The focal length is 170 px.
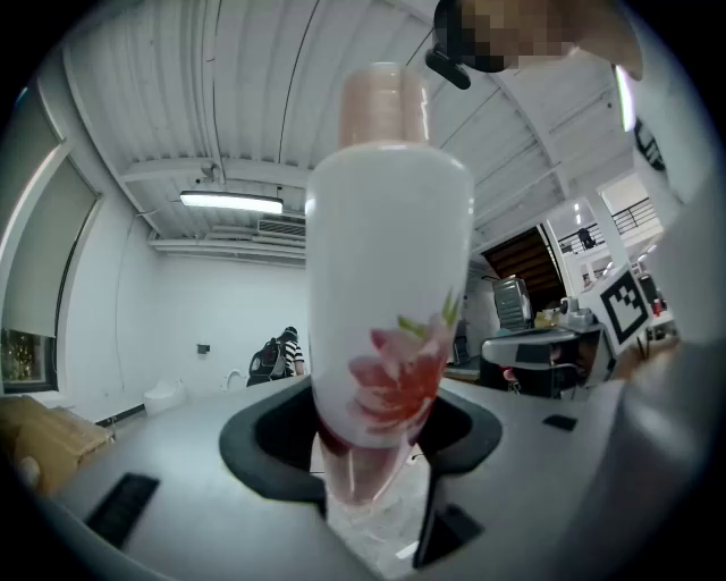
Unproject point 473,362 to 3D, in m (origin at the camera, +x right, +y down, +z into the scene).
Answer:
(3.029, 1.968, 3.967)

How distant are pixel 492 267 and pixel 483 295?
6.274ft

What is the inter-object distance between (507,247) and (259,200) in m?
4.551

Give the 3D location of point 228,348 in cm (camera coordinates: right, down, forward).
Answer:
(-212.6, 93.9, 224.9)

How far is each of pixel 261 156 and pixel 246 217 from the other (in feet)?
3.652

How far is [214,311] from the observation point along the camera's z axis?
90.44 inches

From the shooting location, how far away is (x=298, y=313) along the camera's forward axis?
2.894m

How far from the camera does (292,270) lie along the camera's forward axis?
9.980 ft

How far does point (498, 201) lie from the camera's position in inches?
82.18

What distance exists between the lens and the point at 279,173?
1.513 meters

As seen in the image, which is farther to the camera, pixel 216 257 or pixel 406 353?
pixel 216 257

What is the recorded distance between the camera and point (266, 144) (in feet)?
4.157

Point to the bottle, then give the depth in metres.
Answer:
[391,285], 0.053 metres

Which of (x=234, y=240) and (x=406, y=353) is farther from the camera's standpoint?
(x=234, y=240)

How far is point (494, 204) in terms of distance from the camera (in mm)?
2173

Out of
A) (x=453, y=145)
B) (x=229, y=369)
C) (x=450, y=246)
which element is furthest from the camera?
(x=229, y=369)

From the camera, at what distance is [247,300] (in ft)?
8.476

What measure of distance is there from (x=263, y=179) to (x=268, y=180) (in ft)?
0.163
